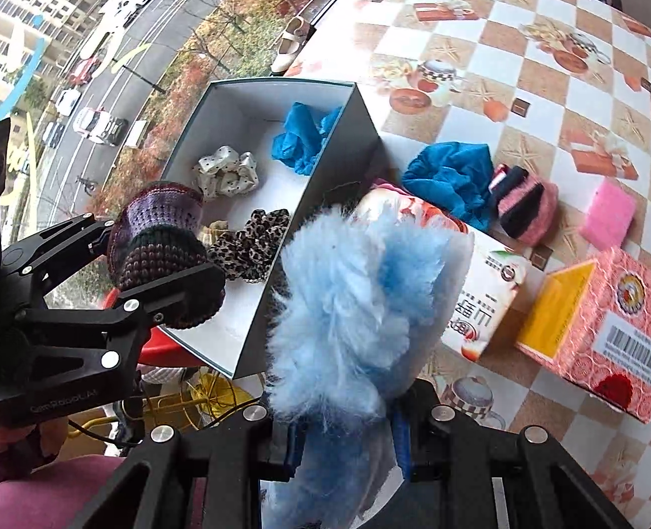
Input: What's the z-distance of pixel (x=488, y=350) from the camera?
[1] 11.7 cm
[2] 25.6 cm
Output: 2
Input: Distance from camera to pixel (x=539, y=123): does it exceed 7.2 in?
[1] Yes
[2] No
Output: 1
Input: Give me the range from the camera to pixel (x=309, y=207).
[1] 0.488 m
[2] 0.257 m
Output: 2
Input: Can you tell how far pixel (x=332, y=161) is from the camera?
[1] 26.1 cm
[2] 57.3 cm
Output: 1
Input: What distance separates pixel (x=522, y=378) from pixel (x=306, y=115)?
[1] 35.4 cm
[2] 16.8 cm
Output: 1
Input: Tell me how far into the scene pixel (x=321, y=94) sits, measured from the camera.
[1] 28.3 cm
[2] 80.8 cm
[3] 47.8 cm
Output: 1
